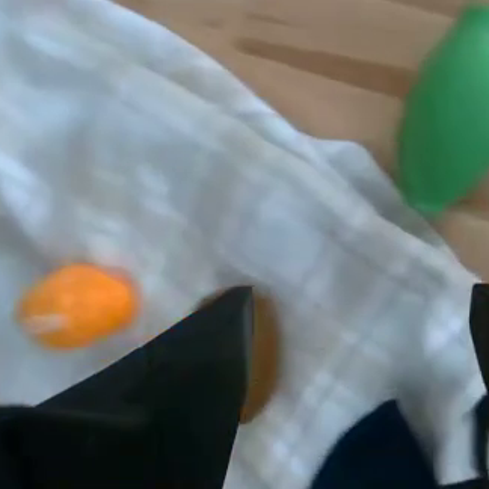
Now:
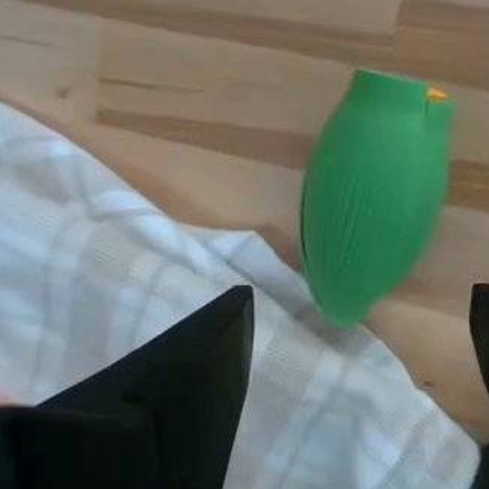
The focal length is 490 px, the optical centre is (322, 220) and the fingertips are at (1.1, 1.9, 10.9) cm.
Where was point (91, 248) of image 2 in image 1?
[228, 134]
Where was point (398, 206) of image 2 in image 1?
[485, 113]
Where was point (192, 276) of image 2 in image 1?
[306, 166]
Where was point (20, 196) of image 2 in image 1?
[174, 92]
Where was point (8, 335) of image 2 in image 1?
[139, 207]
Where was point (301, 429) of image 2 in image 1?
[380, 302]
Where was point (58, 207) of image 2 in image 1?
[204, 103]
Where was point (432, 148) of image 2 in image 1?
out of view
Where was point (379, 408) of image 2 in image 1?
[450, 283]
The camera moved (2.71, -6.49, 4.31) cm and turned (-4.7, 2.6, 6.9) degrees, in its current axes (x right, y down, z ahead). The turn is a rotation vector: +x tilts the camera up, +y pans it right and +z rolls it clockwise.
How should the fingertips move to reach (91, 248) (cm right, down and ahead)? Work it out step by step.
Match in image 1: (228, 134)
Lens distortion: small
Without the rotation = (228, 134) rotated by (4.7, -2.6, -6.9) degrees = (191, 105)
Disparity in y = 105 - 248 = -143 px
Pixels from centre = 105 - 220 = -115 px
Depth = (focal length * move down - pixels from centre * move ahead) / disparity = (490 * (-6.49) - (-115) * 4.31) / (-143) = (-3180.1 - (-495.65)) / (-143) = -2684.45 / (-143) = 18.8 cm
Right of the camera = (x - centre x) * depth / focal length = (91 - 322) * 18.8 / 490 = -8.9 cm
Down from the camera = (y - centre y) * depth / focal length = (248 - 220) * 18.8 / 490 = 1.1 cm
Offset = (right, down, depth) - fingertips = (-8.9, 1.1, 18.8) - (1.1, 1.9, 10.9) = (-10.0, -0.8, 7.9) cm
Between the fingers? no
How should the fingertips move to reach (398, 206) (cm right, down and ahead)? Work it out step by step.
Match in image 1: (485, 113)
Lens distortion: small
Without the rotation = (485, 113) rotated by (4.7, -2.6, -6.9) degrees = (448, 54)
Disparity in y = 54 - 206 = -152 px
Pixels from centre = 54 - 220 = -166 px
Depth = (focal length * move down - pixels from centre * move ahead) / disparity = (490 * (-6.49) - (-166) * 4.31) / (-152) = (-3180.1 - (-715.46)) / (-152) = -2464.64 / (-152) = 16.2 cm
Right of the camera = (x - centre x) * depth / focal length = (398 - 322) * 16.2 / 490 = 2.5 cm
Down from the camera = (y - centre y) * depth / focal length = (206 - 220) * 16.2 / 490 = -0.5 cm
Offset = (right, down, depth) - fingertips = (2.5, -0.5, 16.2) - (1.1, 1.9, 10.9) = (1.4, -2.4, 5.3) cm
Between the fingers? no
